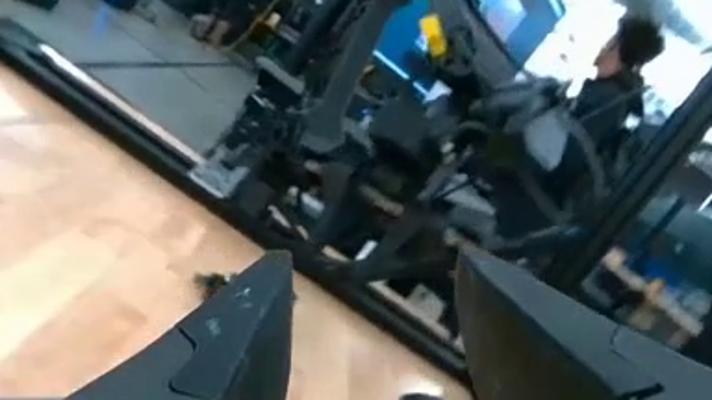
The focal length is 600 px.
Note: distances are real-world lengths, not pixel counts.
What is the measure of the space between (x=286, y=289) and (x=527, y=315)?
0.035m

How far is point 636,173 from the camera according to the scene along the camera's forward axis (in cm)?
71.0

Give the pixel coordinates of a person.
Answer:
[623, 52]

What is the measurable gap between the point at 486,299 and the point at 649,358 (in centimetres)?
2.6

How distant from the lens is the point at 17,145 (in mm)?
538

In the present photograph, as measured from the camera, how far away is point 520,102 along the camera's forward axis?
48.7cm

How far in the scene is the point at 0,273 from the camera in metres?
0.376

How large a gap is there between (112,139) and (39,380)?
1.383 feet

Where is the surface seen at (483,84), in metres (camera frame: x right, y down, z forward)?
(0.110, -0.101, 0.529)

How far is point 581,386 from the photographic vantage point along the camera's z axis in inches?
2.64

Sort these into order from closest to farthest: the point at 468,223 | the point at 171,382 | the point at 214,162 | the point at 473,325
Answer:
1. the point at 171,382
2. the point at 473,325
3. the point at 468,223
4. the point at 214,162

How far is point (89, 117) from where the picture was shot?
0.687 m

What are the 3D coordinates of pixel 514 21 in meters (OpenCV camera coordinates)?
(0.363, -0.413, 1.395)

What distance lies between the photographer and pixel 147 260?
1.686ft

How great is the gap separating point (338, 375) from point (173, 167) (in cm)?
31.4

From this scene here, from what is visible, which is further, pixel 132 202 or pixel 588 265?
pixel 588 265

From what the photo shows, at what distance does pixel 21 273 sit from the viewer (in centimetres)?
38.9

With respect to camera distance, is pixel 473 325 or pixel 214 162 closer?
pixel 473 325
